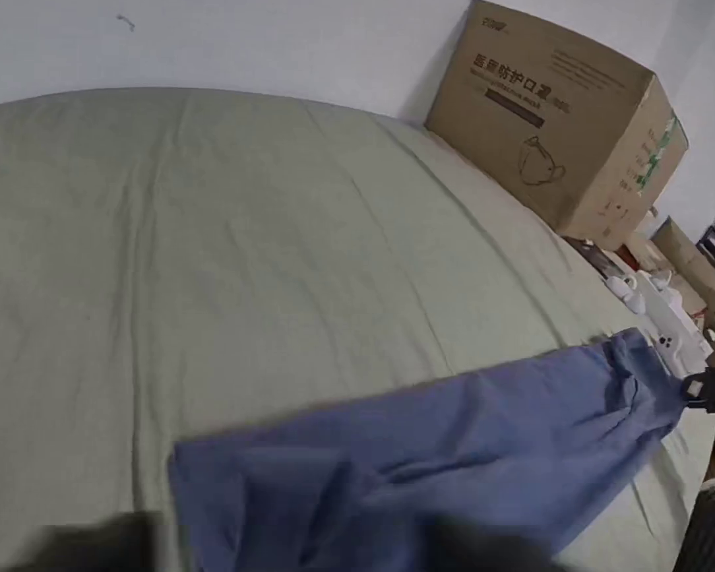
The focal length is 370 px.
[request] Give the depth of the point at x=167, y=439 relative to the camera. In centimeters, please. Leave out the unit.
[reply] 18.5
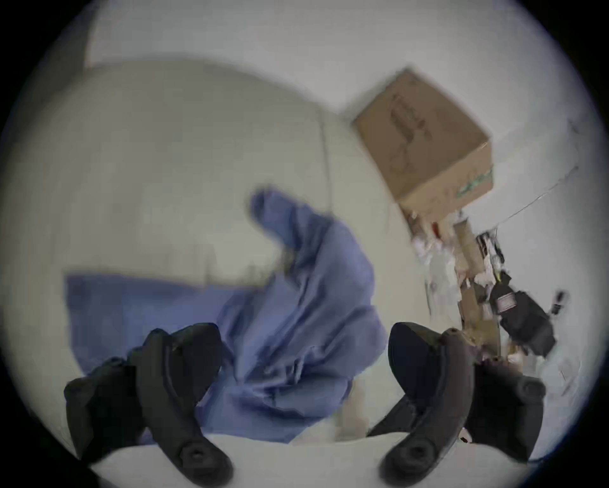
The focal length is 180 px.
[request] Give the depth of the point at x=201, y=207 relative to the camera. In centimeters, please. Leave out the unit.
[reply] 23.7
